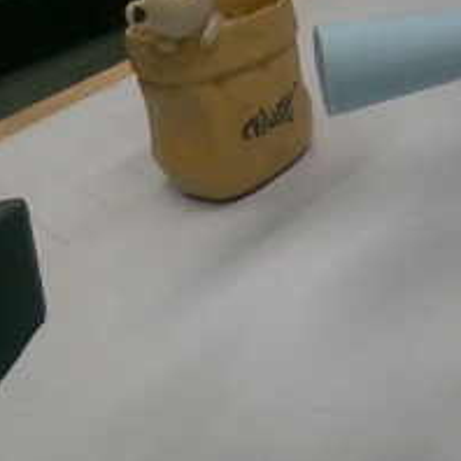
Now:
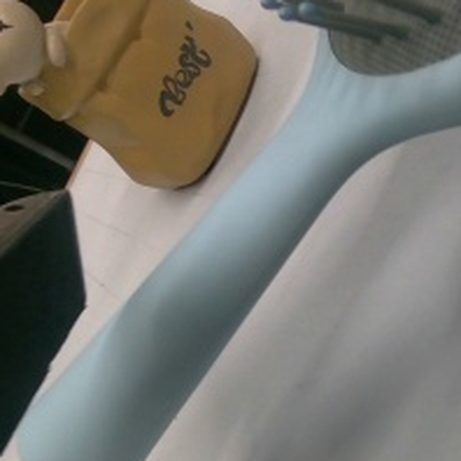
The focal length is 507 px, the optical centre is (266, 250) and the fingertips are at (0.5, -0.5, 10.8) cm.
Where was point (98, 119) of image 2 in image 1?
[189, 102]
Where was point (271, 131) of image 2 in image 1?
[315, 200]
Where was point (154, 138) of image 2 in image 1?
[222, 147]
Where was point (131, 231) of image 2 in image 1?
[112, 205]
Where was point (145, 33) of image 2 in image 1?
[269, 69]
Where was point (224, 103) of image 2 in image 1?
[282, 155]
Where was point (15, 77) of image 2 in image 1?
[162, 27]
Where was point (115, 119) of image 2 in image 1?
[205, 112]
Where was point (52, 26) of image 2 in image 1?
[216, 16]
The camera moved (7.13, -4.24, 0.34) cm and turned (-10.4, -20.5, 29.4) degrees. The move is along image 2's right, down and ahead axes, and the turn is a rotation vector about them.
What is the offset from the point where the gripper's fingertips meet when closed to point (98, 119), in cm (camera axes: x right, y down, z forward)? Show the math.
In image 1: (189, 102)
Lens distortion: small
With the camera's turn undone = (189, 102) rotated by (10.4, 20.5, -29.4) degrees = (275, 17)
Disparity in x = 275 - 98 = 177 px
Pixels from centre = 275 - 266 = 9 px
Depth = (focal length * move right - pixels from centre * move ahead) / disparity = (507 * 7.13 - 9 * 0.34) / 177 = (3614.91 - 3.06) / 177 = 3611.85 / 177 = 20.4 cm
Right of the camera = (x - centre x) * depth / focal length = (98 - 266) * 20.4 / 507 = -6.8 cm
Down from the camera = (y - centre y) * depth / focal length = (119 - 250) * 20.4 / 507 = -5.3 cm
Offset = (right, down, depth) - fingertips = (-6.8, -5.3, 20.4) - (0.5, -0.5, 10.8) = (-7.3, -4.8, 9.6) cm
Between the fingers? no
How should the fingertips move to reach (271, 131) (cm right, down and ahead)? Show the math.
In image 1: (315, 200)
Lens distortion: small
With the camera's turn undone = (315, 200) rotated by (10.4, 20.5, -29.4) degrees = (449, 28)
Disparity in x = 449 - 271 = 178 px
Pixels from centre = 449 - 266 = 183 px
Depth = (focal length * move right - pixels from centre * move ahead) / disparity = (507 * 7.13 - 183 * 0.34) / 178 = (3614.91 - 62.22) / 178 = 3552.69 / 178 = 20.0 cm
Right of the camera = (x - centre x) * depth / focal length = (271 - 266) * 20.0 / 507 = 0.2 cm
Down from the camera = (y - centre y) * depth / focal length = (131 - 250) * 20.0 / 507 = -4.7 cm
Offset = (right, down, depth) - fingertips = (0.2, -4.7, 20.0) - (0.5, -0.5, 10.8) = (-0.3, -4.2, 9.2) cm
Between the fingers? no
